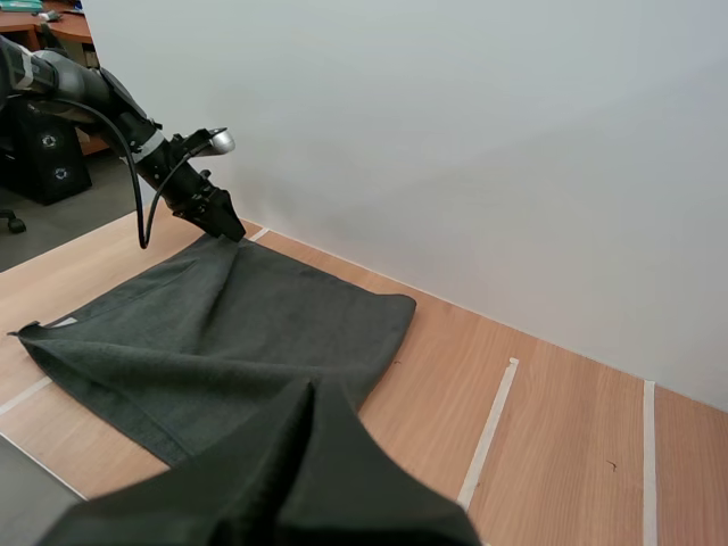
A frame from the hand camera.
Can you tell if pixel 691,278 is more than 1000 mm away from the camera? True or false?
False

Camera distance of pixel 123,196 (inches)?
85.5 in

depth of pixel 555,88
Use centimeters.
44.1 cm

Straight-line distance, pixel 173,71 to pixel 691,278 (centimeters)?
75.0 cm

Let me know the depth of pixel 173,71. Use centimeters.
67.1 cm

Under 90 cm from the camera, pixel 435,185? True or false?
True

